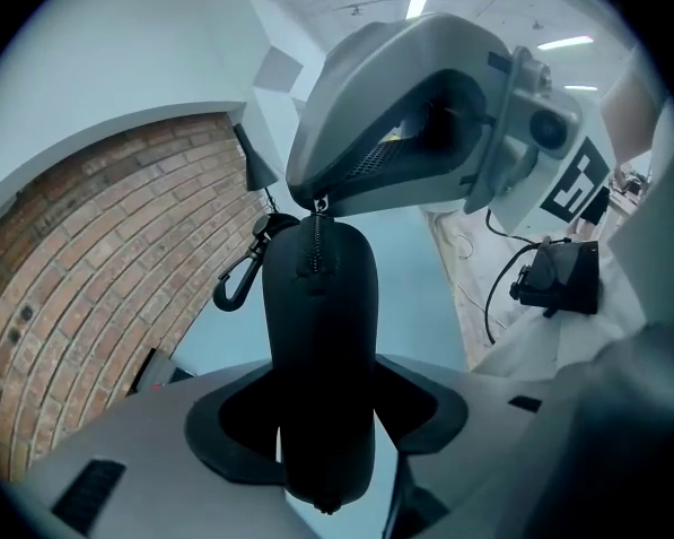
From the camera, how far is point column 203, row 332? 45.2cm
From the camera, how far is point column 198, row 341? 42.7cm
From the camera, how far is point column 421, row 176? 7.0cm
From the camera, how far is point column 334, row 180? 5.9cm
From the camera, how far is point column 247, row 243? 79.0cm
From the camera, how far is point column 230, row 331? 43.8cm
